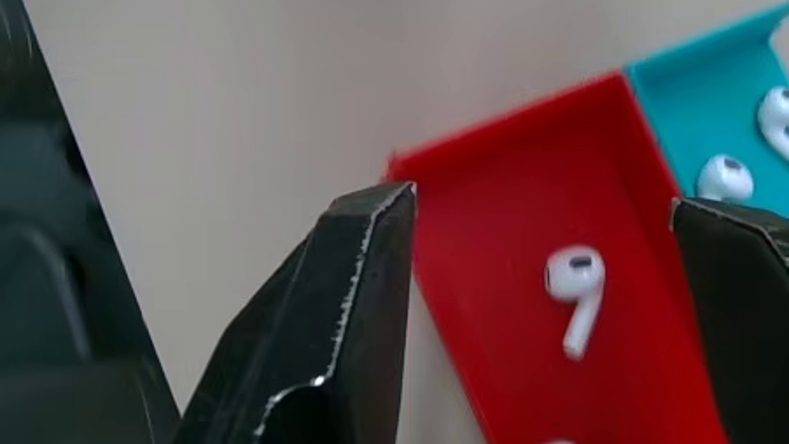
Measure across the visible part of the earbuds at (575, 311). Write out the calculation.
Real span ≈ 3.1 cm
Edge pixels: (575, 245), (575, 357)
Span in pixels = 357 − 245 = 112 px
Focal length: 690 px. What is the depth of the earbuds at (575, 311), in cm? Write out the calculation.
Depth = focal length × real span ÷ span in pixels = 690 × 3.1 ÷ 112 = 19.1 cm
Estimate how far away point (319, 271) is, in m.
0.07
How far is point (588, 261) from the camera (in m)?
0.20
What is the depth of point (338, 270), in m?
0.07
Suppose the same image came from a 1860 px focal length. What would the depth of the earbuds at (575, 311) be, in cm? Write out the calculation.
Depth = focal length × real span ÷ span in pixels = 1860 × 3.1 ÷ 112 = 51.5 cm
